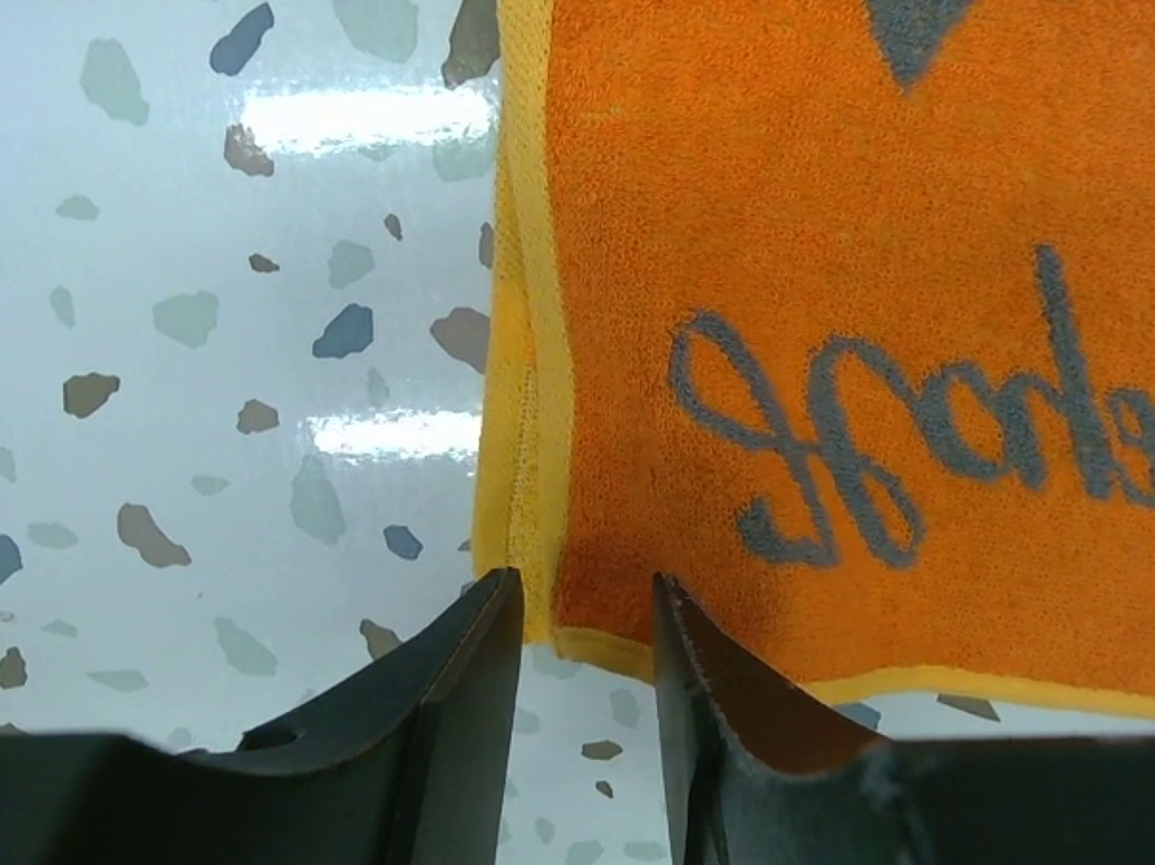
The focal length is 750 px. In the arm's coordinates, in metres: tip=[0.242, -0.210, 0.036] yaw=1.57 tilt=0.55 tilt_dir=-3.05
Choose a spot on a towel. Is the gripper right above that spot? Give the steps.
Towel: pixel (857, 345)
Going straight down, the gripper lands at: (593, 545)
Offset right in the picture ~ 0.054 m
Offset up in the picture ~ 0.046 m
Picture right, in the arm's axes = (cos(yaw), sin(yaw)) = (cos(1.57), sin(1.57)) = (0.001, 1.000)
Picture up, in the arm's axes = (-sin(yaw), cos(yaw)) = (-1.000, 0.001)
Move = offset right * picture right + offset up * picture up = 0.054 * (0.001, 1.000) + 0.046 * (-1.000, 0.001) = (-0.046, 0.054) m
Target = tip + move = (0.242, -0.210) + (-0.046, 0.054) = (0.196, -0.156) m
Distance to move = sqrt((-0.046)**2 + 0.054**2) = 0.071 m
Lined up (within 0.02 m)? 0.071 >= 0.02, so no
